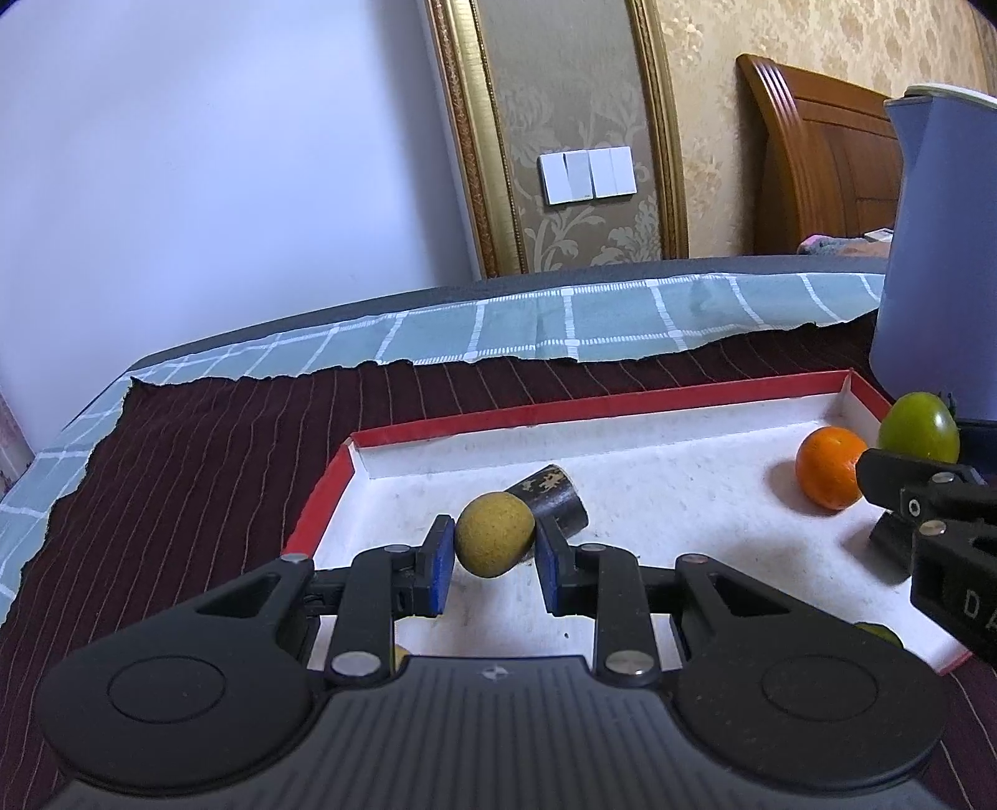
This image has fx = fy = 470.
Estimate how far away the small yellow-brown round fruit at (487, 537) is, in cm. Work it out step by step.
Actual size ≈ 2.8 cm
Edges: (461, 564), (523, 502)
Size in the image = √((523 - 461)² + (564 - 502)²) = 88 px
Depth = focal length · actual size / size in the image = 470 · 2.8 / 88 = 15.0 cm
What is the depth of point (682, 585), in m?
0.09
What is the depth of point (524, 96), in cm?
63.5
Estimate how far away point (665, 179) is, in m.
0.74
